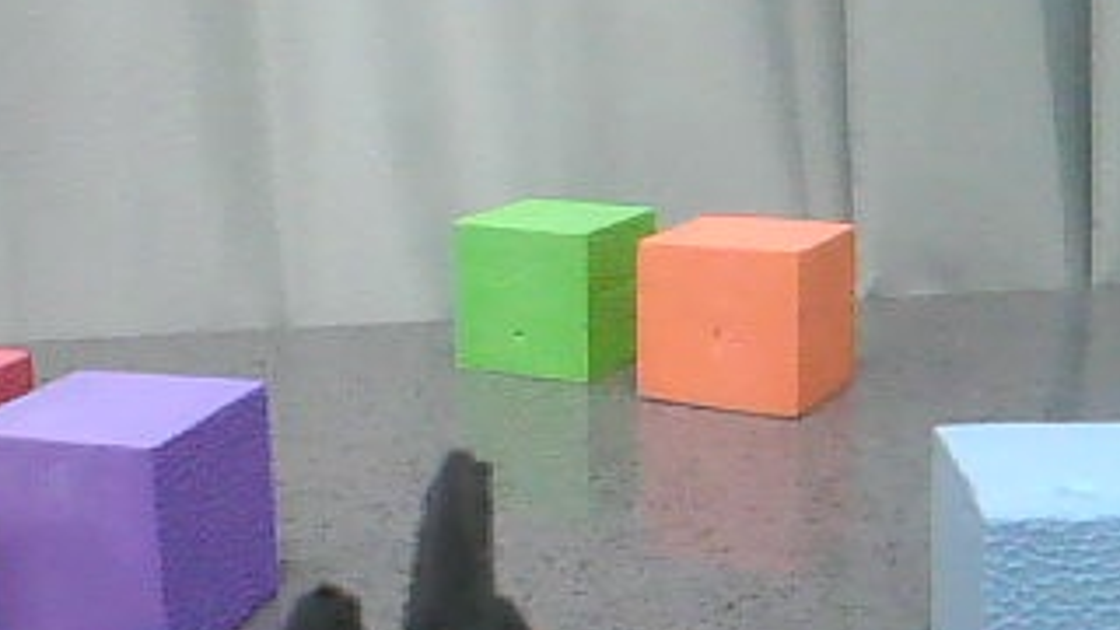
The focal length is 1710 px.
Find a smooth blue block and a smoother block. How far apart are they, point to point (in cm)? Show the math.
Smooth blue block: pixel (1114, 561), depth ~ 34.2 cm
Smoother block: pixel (547, 264), depth ~ 66.2 cm
Gap in the image plane ~ 11.3 cm
Depth gap = 66.2 - 34.2 = 32.0 cm
Straight-line distance = sqrt(gap in the image plane**2 + depth gap**2) = sqrt(11.3**2 + 32.0**2) = 33.9 cm
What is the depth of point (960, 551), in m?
0.370
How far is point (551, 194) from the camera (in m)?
0.777
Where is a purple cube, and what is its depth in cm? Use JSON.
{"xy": [127, 526], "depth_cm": 41.5}
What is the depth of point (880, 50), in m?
0.751
